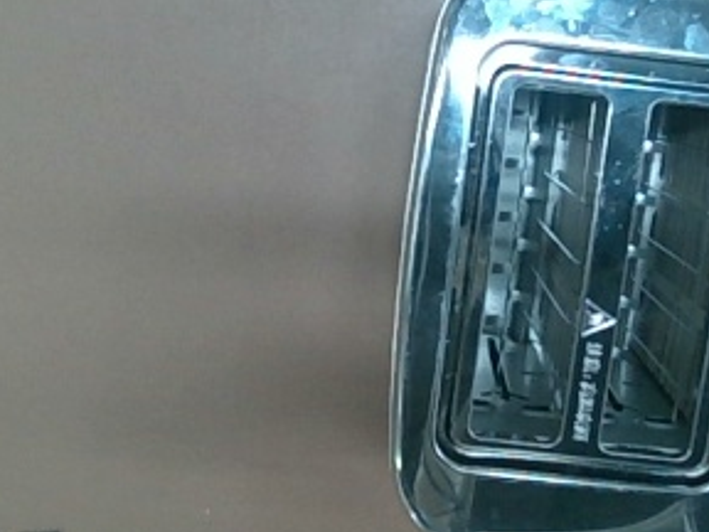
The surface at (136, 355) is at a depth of 573 millimetres.
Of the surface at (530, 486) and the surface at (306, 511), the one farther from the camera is the surface at (306, 511).
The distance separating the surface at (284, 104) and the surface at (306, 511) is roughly 243 millimetres.
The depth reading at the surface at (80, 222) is 559 millimetres.
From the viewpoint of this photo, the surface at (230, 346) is 568 millimetres away.
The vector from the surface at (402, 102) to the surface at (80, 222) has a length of 198 millimetres.
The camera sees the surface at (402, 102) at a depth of 534 millimetres.
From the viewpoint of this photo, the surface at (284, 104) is 539 millimetres away.
